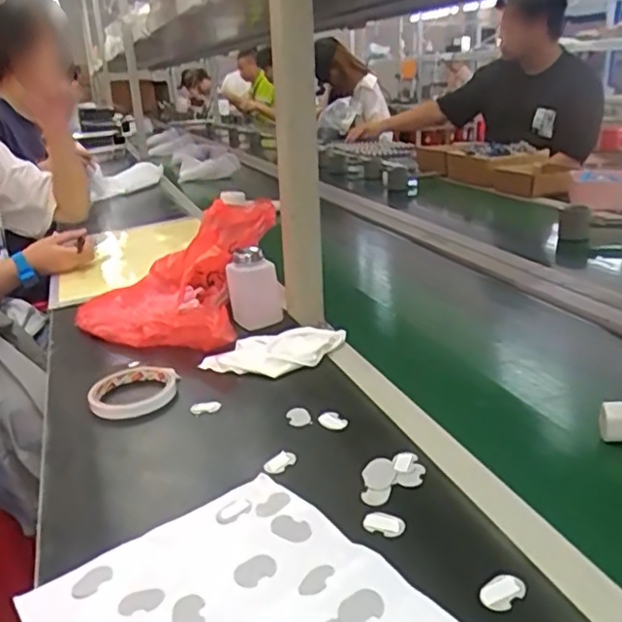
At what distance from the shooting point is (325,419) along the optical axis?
0.596 m

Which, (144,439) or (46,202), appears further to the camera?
(46,202)

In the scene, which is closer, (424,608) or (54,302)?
(424,608)

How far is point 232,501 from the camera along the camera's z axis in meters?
0.499

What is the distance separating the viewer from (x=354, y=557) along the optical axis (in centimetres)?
42.5

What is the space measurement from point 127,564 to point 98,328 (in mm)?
458

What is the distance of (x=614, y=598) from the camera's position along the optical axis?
14.81 inches

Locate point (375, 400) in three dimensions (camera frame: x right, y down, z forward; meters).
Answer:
(0.062, 0.087, 0.619)

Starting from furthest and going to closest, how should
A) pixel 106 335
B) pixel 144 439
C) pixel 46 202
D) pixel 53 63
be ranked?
pixel 53 63 > pixel 46 202 > pixel 106 335 > pixel 144 439

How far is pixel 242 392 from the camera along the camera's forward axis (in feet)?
2.215

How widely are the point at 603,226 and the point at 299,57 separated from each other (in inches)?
29.10

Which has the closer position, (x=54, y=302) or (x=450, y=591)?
(x=450, y=591)

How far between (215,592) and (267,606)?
3.6cm

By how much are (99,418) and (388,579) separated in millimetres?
365

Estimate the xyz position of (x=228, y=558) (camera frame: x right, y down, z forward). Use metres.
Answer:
(-0.056, 0.169, 0.437)

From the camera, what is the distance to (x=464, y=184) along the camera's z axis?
1.730m

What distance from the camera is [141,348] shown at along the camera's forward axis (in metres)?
0.805

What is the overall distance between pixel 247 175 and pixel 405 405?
1696mm

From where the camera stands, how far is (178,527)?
0.480 metres

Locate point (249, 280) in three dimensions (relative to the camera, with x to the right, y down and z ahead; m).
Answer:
(-0.078, -0.039, 0.811)

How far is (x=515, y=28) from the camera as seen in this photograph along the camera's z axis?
210.3 cm

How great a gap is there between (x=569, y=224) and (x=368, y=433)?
80.5 centimetres

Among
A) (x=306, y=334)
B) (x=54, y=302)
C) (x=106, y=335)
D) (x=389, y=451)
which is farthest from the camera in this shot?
(x=54, y=302)
